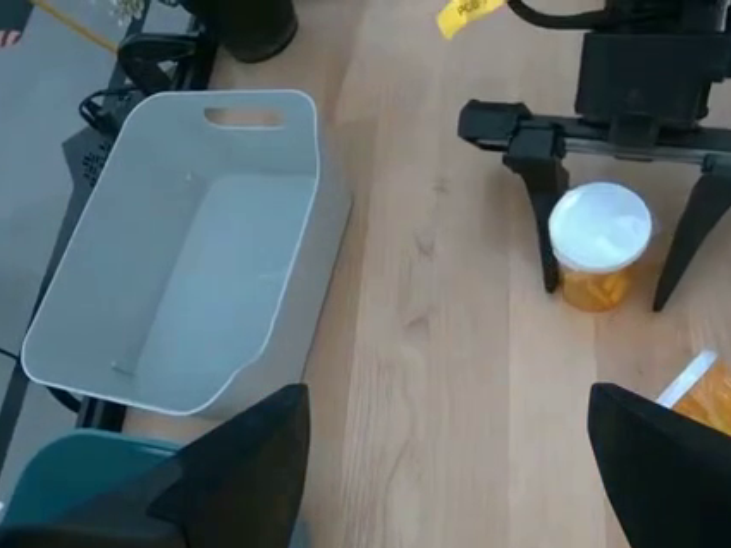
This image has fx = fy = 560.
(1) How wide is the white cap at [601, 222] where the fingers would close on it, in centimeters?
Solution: 4.5 centimeters
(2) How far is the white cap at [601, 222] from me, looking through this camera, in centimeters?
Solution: Depth: 25.7 centimeters.
